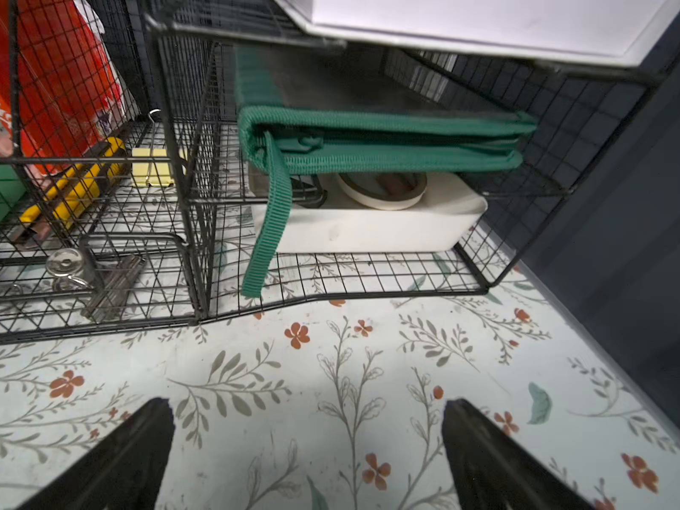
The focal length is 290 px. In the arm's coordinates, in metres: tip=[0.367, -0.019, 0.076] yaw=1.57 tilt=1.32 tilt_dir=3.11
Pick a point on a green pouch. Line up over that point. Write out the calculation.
Green pouch: pixel (380, 137)
Where the gripper would land: (298, 477)
Error right in the picture ≈ 0.031 m
Error up in the picture ≈ 0.119 m
Picture right, in the arm's axes = (cos(yaw), sin(yaw)) = (cos(1.57), sin(1.57)) = (0.001, 1.000)
Picture up, in the arm's axes = (-sin(yaw), cos(yaw)) = (-1.000, 0.001)
Move = error right × picture right + error up × picture up = 0.031 × (0.001, 1.000) + 0.119 × (-1.000, 0.001) = (-0.119, 0.031) m
Goal = tip + move = (0.367, -0.019) + (-0.119, 0.031) = (0.248, 0.012) m
Length of the move = √((-0.119)² + 0.031²) = 0.123 m
Lined up already (within 0.02 m)? 0.123 ≥ 0.02, so no
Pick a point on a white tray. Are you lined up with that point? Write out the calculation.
White tray: pixel (370, 225)
Where the gripper would land: (298, 477)
Error right in the picture ≈ 0.043 m
Error up in the picture ≈ 0.130 m
Picture right, in the arm's axes = (cos(yaw), sin(yaw)) = (cos(1.57), sin(1.57)) = (0.001, 1.000)
Picture up, in the arm's axes = (-sin(yaw), cos(yaw)) = (-1.000, 0.001)
Move = error right × picture right + error up × picture up = 0.043 × (0.001, 1.000) + 0.130 × (-1.000, 0.001) = (-0.130, 0.043) m
Goal = tip + move = (0.367, -0.019) + (-0.130, 0.043) = (0.237, 0.024) m
Length of the move = √((-0.130)² + 0.043²) = 0.137 m
Lined up (within 0.02 m)? 0.137 ≥ 0.02, so no
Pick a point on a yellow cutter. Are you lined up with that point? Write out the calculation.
Yellow cutter: pixel (75, 186)
Where the gripper would land: (298, 477)
Error right in the picture ≈ -0.194 m
Error up in the picture ≈ 0.171 m
Picture right, in the arm's axes = (cos(yaw), sin(yaw)) = (cos(1.57), sin(1.57)) = (0.001, 1.000)
Picture up, in the arm's axes = (-sin(yaw), cos(yaw)) = (-1.000, 0.001)
Move = error right × picture right + error up × picture up = -0.194 × (0.001, 1.000) + 0.171 × (-1.000, 0.001) = (-0.171, -0.194) m
Goal = tip + move = (0.367, -0.019) + (-0.171, -0.194) = (0.196, -0.213) m
Length of the move = √((-0.171)² + (-0.194)²) = 0.259 m
Lined up (within 0.02 m)? 0.259 ≥ 0.02, so no
